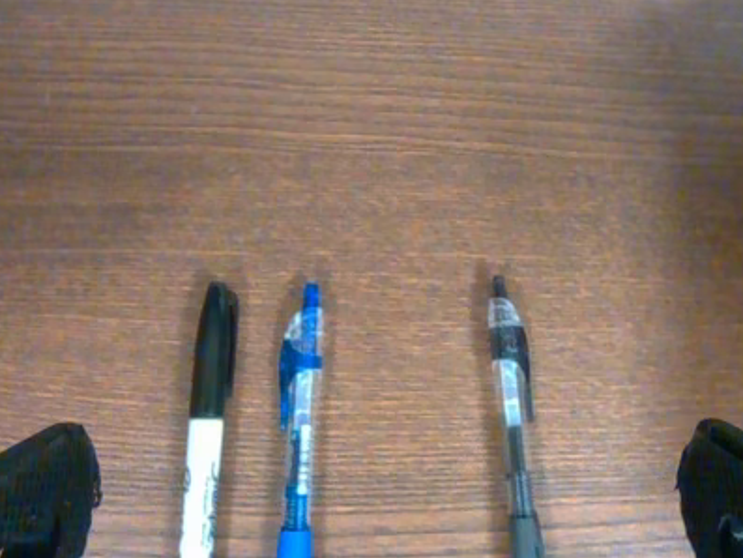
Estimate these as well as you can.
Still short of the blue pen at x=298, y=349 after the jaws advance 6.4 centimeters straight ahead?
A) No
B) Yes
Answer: B
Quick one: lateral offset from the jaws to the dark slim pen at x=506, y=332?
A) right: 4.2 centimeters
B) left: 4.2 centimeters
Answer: A
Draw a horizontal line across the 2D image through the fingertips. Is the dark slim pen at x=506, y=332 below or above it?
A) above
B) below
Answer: A
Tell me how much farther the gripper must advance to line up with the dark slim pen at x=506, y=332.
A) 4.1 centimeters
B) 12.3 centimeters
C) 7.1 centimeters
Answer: B
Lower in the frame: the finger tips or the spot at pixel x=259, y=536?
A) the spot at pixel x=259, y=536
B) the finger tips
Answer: A
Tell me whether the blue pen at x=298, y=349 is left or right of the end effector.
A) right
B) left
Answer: B
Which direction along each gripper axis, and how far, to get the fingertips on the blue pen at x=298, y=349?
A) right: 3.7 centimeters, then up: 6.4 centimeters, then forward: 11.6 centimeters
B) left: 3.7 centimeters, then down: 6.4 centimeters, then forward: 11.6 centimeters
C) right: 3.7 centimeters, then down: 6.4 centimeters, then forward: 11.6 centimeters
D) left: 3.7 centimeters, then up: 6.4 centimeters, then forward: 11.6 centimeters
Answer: B
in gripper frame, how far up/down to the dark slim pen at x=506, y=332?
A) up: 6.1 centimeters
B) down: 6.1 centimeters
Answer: B
